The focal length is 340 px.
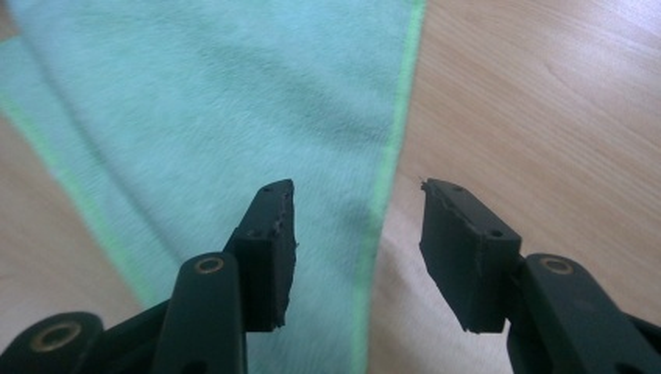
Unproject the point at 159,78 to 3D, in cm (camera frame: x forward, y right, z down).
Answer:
(16.6, -8.4, -5.3)

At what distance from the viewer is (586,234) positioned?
139 mm

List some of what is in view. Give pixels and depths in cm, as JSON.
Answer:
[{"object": "cloth", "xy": [217, 100], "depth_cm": 16.2}]

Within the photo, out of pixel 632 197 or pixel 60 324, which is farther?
pixel 632 197

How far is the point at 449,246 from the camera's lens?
8.4cm

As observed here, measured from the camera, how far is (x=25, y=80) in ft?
0.541

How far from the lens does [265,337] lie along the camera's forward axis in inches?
4.48

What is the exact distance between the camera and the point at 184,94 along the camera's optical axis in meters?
0.163

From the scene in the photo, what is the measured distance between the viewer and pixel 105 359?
5.3 centimetres

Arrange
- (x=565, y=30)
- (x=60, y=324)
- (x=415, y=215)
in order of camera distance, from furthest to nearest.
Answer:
(x=565, y=30) > (x=415, y=215) > (x=60, y=324)

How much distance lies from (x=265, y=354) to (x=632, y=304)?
138 millimetres

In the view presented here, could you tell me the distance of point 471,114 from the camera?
0.526ft

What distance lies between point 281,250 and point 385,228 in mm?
69

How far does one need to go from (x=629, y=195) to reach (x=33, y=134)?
0.875 feet

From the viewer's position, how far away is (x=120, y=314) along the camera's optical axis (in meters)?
0.126

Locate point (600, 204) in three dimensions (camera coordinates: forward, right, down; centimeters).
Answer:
(14.4, 11.6, 0.8)

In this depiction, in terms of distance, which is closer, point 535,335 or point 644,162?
point 535,335

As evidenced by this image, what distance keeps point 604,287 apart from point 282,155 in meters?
0.140
